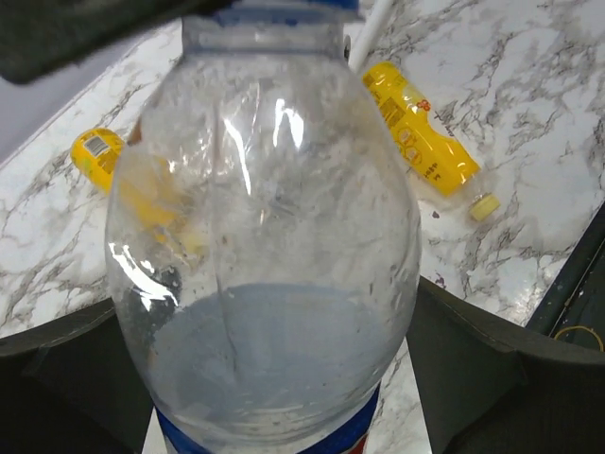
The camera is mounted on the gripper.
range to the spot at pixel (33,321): 18.2 in.
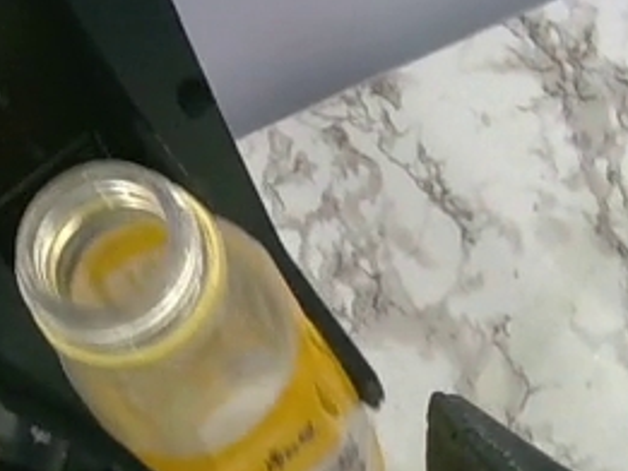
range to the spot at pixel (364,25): 29.9 in.
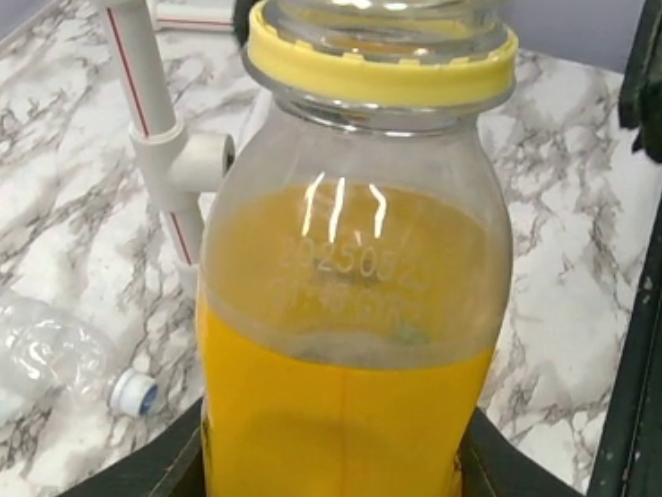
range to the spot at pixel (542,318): 21.7 in.
